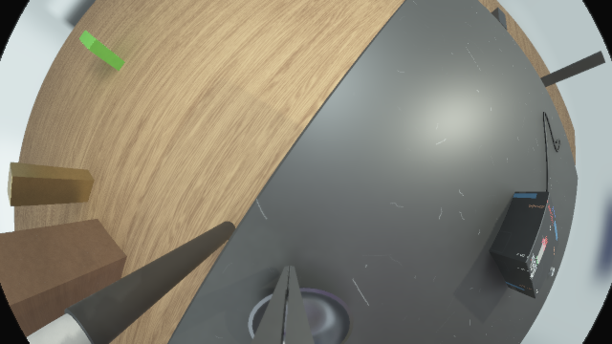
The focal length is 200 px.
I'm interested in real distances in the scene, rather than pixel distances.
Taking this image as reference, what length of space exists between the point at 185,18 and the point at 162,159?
113.0cm

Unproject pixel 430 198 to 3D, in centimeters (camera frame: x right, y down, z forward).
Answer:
(10.8, 2.3, 15.1)

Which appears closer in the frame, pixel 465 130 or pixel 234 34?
pixel 465 130

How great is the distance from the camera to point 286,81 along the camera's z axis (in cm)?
108.0

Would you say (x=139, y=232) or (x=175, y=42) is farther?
(x=175, y=42)

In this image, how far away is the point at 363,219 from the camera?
147 mm

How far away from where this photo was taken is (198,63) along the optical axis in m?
1.054

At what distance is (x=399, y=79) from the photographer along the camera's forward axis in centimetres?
15.6

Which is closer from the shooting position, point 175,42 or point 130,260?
point 130,260

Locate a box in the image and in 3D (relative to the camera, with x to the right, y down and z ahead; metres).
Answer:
(515, 239), at (0.228, 0.073, 0.126)

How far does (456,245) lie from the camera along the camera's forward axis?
0.496 ft

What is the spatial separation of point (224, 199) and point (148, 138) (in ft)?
2.200

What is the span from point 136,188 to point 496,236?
156.2 cm

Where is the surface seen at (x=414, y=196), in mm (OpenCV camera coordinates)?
(90, 20, 150)

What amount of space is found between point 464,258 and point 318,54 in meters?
1.254

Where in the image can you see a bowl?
[319,313]

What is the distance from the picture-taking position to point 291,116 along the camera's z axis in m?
1.071

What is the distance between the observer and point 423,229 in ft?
0.490

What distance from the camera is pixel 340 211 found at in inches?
5.74
